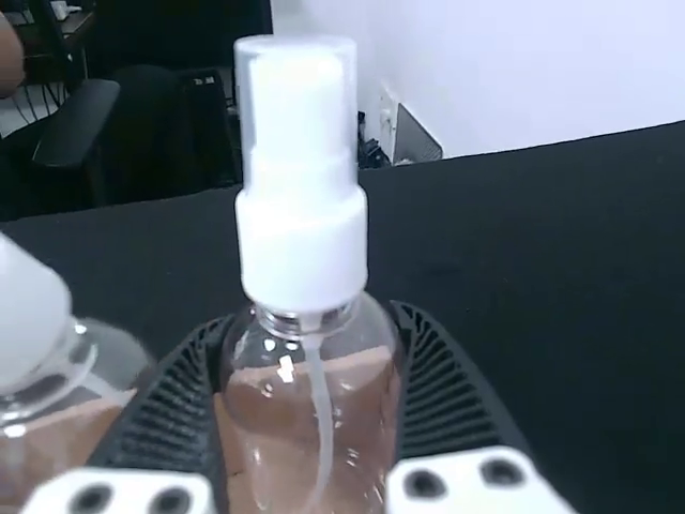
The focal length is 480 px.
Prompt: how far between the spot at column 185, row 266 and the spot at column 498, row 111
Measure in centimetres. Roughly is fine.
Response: About 69 cm.

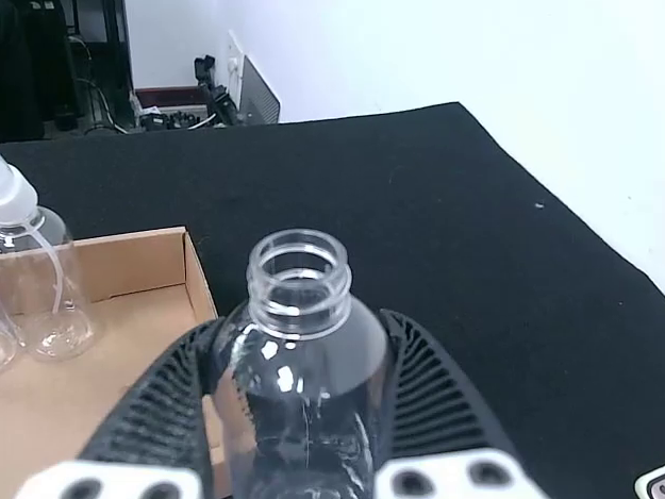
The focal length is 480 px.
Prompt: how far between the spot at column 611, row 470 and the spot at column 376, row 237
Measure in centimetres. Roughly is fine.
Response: About 22 cm.

